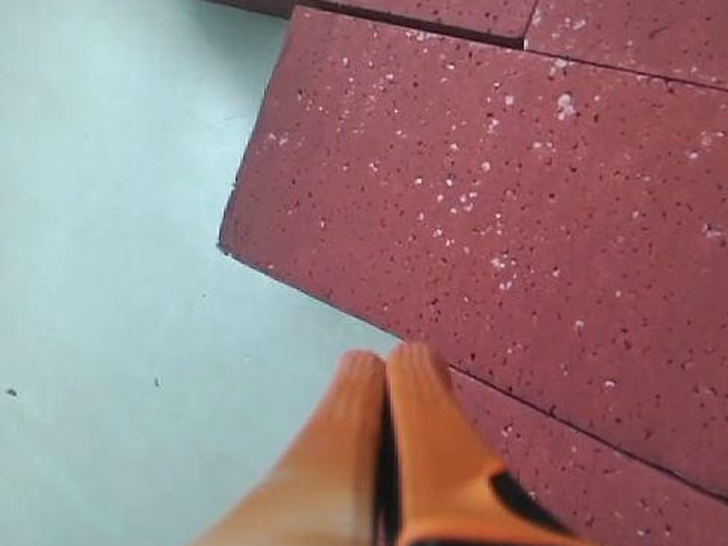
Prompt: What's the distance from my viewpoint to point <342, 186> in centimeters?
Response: 30.2

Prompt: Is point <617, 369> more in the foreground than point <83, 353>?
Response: Yes.

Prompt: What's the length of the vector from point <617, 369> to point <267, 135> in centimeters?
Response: 17.7

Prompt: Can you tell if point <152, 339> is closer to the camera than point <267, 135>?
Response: No.

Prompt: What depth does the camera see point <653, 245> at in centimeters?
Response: 23.6

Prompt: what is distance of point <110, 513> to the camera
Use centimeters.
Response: 42.2

